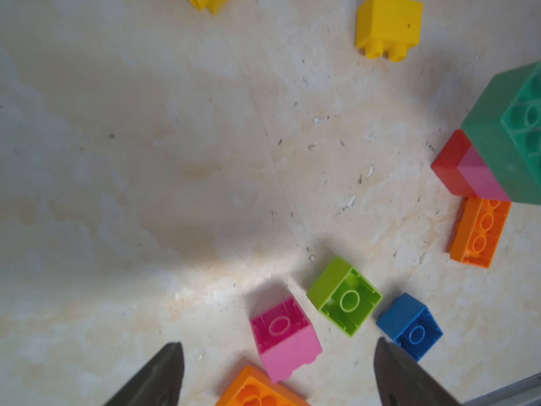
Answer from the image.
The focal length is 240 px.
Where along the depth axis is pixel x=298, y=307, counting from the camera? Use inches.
5.6
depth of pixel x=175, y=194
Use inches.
5.0
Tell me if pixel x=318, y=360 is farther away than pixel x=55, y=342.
yes
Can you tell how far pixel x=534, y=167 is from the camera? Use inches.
4.6
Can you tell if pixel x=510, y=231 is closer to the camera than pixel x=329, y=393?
no
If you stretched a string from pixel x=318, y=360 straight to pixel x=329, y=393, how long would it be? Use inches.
1.2
